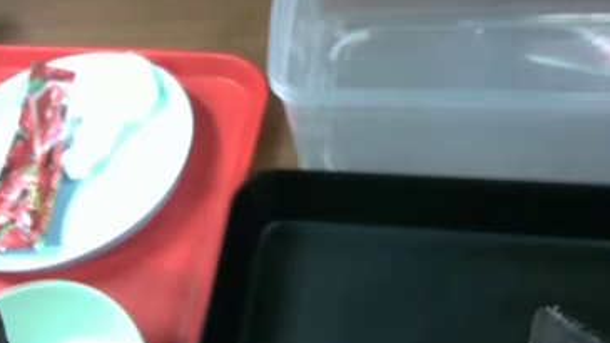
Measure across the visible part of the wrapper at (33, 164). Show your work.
Real span ≈ 13.3 cm
Edges: (5, 252), (65, 71)
Span in the image = sqrt((65 - 5)^2 + (252 - 71)^2) = 191 px
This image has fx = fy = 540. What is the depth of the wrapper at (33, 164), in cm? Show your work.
Distance from the camera = focal length * real span / span in the image = 540 * 13.3 / 191 = 37.6 cm
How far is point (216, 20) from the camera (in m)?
0.47
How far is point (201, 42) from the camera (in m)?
0.46
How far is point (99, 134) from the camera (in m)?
0.38
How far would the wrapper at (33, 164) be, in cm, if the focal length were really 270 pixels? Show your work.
Distance from the camera = focal length * real span / span in the image = 270 * 13.3 / 191 = 18.8 cm
